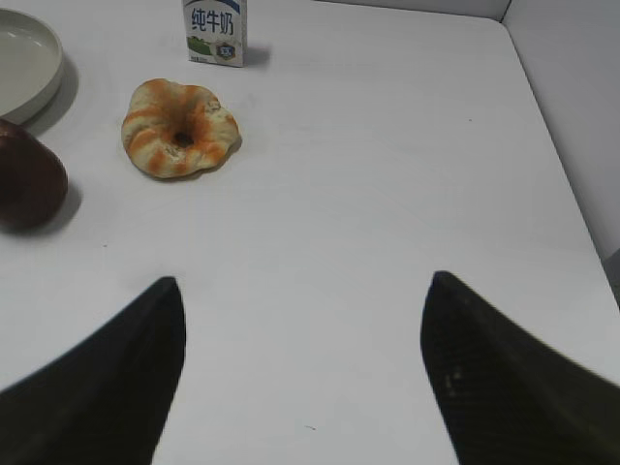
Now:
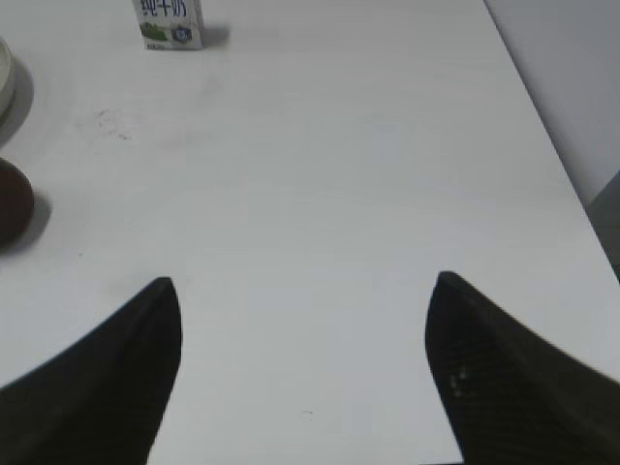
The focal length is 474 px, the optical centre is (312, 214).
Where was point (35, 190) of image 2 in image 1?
[69, 178]
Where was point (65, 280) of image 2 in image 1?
[86, 268]
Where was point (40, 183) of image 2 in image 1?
[74, 173]
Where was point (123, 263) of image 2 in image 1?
[144, 258]
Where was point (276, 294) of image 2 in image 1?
[289, 308]
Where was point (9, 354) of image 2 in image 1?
[23, 332]
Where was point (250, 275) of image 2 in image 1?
[266, 286]
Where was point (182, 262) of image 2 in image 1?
[201, 265]
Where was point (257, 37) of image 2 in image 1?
[296, 61]
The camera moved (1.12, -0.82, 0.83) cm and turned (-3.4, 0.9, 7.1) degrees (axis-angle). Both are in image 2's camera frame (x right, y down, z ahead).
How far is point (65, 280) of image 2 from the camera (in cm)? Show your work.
In image 1: (86, 268)
Lens distortion: small
Corrected for the turn = (86, 268) rotated by (3.4, -0.9, -7.1) degrees = (85, 268)
Parallax in x = 85 - 65 = 20 px
Pixels from centre = 85 - 312 = -227 px
Depth = (focal length * move right - pixels from centre * move ahead) / parallax = (474 * 1.12 - (-227) * 0.83) / 20 = (530.88 - (-188.41)) / 20 = 719.29 / 20 = 36.0 cm
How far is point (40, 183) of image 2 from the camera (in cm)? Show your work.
In image 1: (74, 173)
Lens distortion: small
Corrected for the turn = (74, 173) rotated by (3.4, -0.9, -7.1) degrees = (58, 175)
Parallax in x = 58 - 40 = 18 px
Pixels from centre = 58 - 312 = -254 px
Depth = (focal length * move right - pixels from centre * move ahead) / parallax = (474 * 1.12 - (-254) * 0.83) / 18 = (530.88 - (-210.82)) / 18 = 741.7 / 18 = 41.2 cm
